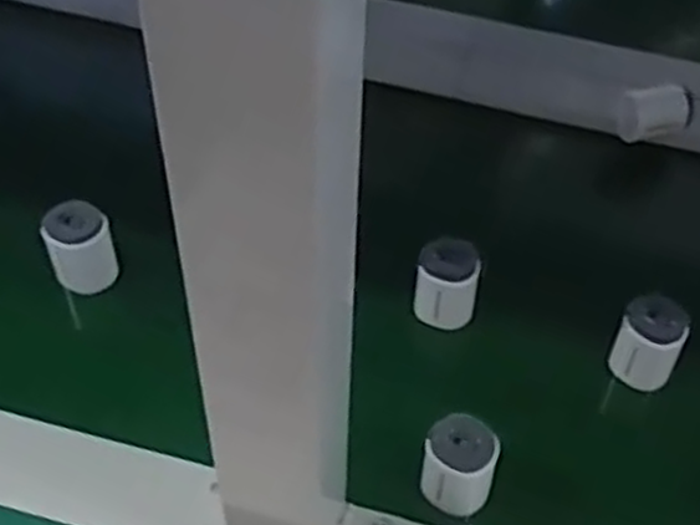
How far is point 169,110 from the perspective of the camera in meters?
0.208

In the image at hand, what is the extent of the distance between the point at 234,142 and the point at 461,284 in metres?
0.258

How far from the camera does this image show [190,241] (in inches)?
9.49

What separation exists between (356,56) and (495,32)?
1.407 ft

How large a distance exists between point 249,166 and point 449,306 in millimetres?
258

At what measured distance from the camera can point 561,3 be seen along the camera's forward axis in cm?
104.7

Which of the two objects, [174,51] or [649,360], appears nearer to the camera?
[174,51]

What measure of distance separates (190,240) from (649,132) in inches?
15.34

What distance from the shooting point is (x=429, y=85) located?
63.3cm

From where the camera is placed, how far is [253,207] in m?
0.239

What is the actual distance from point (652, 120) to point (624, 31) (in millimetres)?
498

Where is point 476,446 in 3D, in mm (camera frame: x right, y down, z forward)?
(54, 77, 391)

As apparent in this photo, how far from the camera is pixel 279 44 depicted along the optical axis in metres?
0.208

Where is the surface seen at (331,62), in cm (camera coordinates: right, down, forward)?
(-0.4, -4.7, 21.8)

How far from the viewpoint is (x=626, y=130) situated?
0.556 meters

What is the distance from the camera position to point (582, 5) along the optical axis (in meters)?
1.030

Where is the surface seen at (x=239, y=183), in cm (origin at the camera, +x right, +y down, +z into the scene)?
(-2.7, -1.9, 23.2)

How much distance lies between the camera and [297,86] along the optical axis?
0.216 meters
